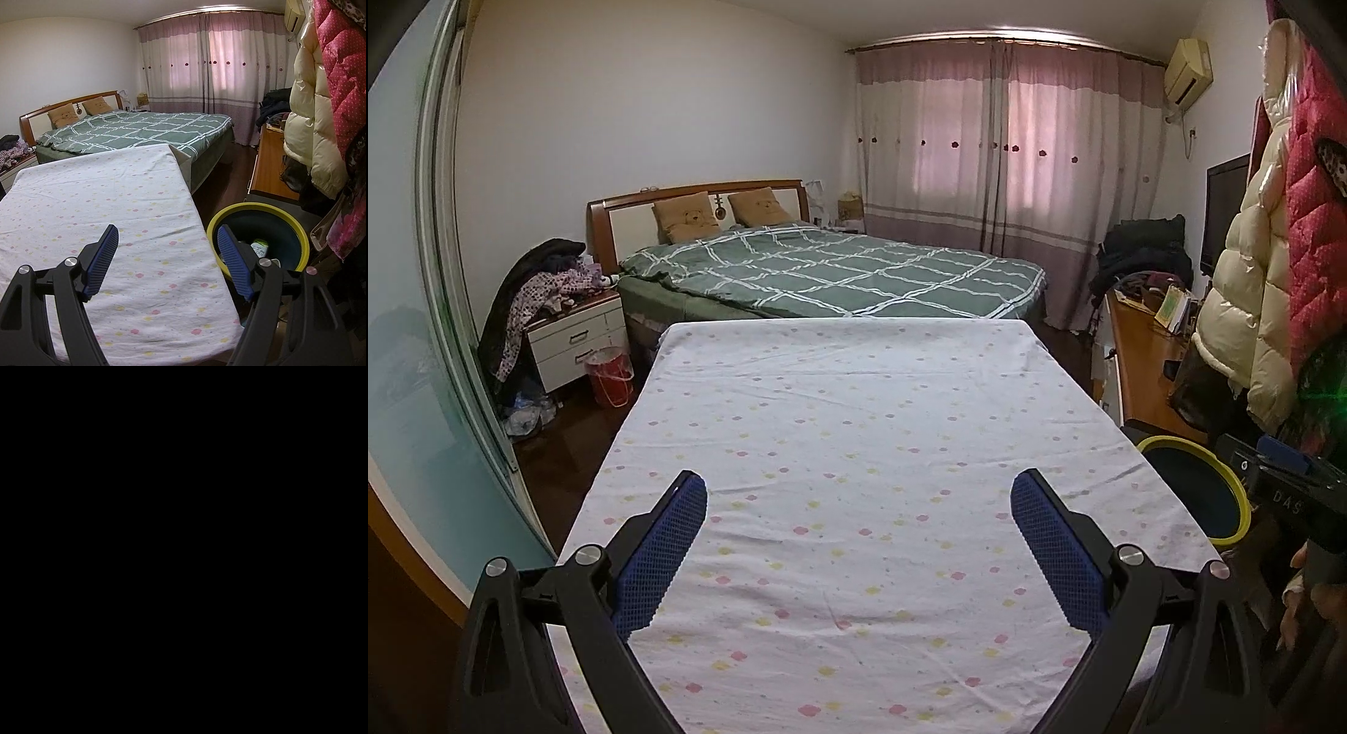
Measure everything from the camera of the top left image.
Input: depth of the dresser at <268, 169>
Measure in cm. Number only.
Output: 86
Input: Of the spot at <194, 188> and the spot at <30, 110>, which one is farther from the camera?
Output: spot at <30, 110>
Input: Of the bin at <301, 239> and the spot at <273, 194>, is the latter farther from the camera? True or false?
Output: true
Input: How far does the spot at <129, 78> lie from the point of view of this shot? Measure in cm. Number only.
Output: 302
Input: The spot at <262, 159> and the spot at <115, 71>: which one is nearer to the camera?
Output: spot at <262, 159>
